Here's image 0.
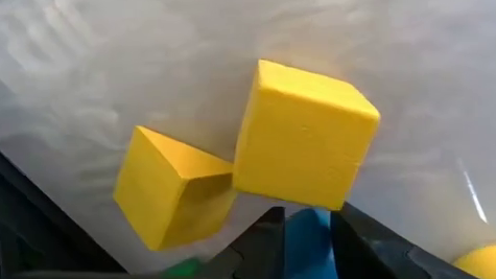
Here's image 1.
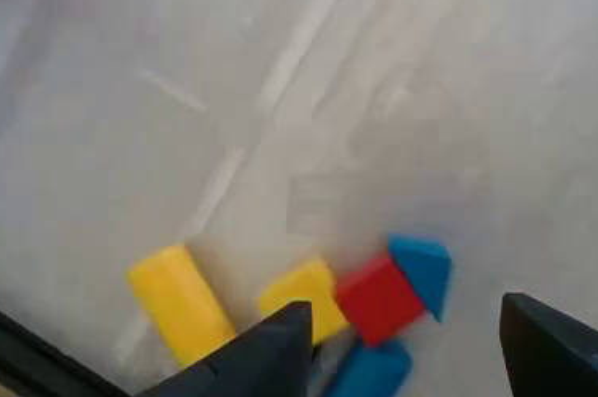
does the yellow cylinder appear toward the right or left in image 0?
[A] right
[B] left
A

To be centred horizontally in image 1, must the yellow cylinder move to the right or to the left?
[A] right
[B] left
A

